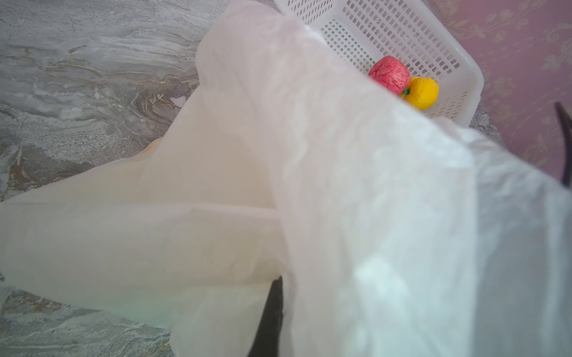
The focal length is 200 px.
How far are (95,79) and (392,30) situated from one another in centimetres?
51.1

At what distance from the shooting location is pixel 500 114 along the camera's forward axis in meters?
0.568

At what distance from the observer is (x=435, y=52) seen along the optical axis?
0.386 metres

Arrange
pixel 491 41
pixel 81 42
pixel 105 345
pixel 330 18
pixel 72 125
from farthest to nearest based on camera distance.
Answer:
pixel 491 41 → pixel 330 18 → pixel 81 42 → pixel 72 125 → pixel 105 345

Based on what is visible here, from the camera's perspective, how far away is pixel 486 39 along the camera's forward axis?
55.0cm

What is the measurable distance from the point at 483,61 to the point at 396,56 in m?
0.369

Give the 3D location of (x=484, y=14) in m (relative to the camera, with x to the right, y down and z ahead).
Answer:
(0.544, -0.405, 0.540)

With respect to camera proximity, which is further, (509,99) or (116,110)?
(509,99)

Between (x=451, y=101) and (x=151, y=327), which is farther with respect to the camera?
(x=451, y=101)

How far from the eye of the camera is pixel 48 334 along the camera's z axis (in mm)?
209

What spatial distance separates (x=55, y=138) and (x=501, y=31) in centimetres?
95.0

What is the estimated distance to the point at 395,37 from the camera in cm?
39.9

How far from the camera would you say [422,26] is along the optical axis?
372mm

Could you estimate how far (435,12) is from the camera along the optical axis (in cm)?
62.9

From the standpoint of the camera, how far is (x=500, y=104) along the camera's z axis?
0.563 metres

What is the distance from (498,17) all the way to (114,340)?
97.9 centimetres

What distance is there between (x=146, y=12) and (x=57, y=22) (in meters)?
0.114

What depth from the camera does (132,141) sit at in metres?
0.274

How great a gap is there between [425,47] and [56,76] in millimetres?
603

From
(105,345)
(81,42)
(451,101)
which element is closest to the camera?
(105,345)

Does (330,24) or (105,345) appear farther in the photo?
(330,24)

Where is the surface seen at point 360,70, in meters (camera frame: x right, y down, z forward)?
(0.164, -0.207, 0.426)

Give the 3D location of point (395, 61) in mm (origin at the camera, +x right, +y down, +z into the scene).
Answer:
(202, -193, 363)
